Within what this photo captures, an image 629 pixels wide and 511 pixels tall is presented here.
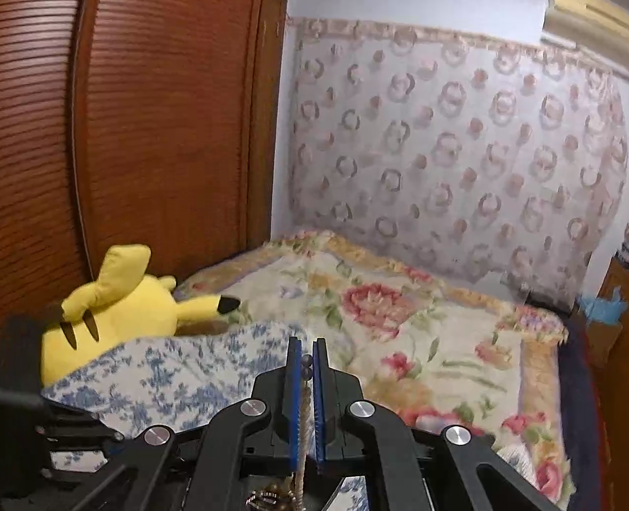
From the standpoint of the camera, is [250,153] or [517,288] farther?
[517,288]

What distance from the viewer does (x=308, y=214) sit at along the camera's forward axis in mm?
2297

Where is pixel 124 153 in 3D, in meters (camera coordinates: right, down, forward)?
(-0.551, -0.308, 0.740)

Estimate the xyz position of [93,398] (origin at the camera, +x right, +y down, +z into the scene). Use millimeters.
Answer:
(-285, 180, 289)

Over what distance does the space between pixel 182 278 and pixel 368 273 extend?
0.745 metres

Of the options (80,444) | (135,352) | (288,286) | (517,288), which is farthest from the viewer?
(517,288)

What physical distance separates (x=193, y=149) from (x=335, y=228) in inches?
54.35

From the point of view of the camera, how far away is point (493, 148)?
1534 millimetres

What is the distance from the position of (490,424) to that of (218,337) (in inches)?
28.38

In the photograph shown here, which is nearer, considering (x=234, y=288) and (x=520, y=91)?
(x=234, y=288)

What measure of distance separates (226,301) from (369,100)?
1651 mm

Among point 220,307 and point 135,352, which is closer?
point 135,352

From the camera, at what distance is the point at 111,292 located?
55.8 cm

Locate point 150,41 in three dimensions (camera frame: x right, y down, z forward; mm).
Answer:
(-483, -653, 658)

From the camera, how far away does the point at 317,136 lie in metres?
2.052

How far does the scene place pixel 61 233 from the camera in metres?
0.648

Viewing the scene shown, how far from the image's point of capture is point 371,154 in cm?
192.1

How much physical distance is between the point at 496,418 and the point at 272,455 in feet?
2.629

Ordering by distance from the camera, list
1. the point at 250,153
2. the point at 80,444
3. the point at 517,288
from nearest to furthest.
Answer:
1. the point at 80,444
2. the point at 250,153
3. the point at 517,288

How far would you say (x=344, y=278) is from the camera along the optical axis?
1.211 m

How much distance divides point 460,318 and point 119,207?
1.197m

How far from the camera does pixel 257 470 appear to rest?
63 millimetres

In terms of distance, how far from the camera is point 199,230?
112.1cm
